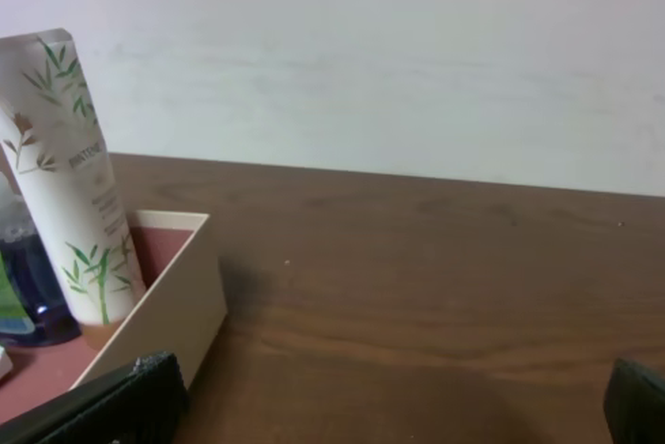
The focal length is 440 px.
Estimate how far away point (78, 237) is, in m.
0.270
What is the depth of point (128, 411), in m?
0.078
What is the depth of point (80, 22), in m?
0.561
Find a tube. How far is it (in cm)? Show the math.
Position in the image: (74, 177)
Endpoints: (21, 191), (107, 155)
Span in the image = √((107 − 21)² + (191 − 155)²) = 93 px
Actual span ≈ 5.3 cm
Distance from the camera = focal length × actual span / span in the image = 440 × 5.3 / 93 = 25.1 cm
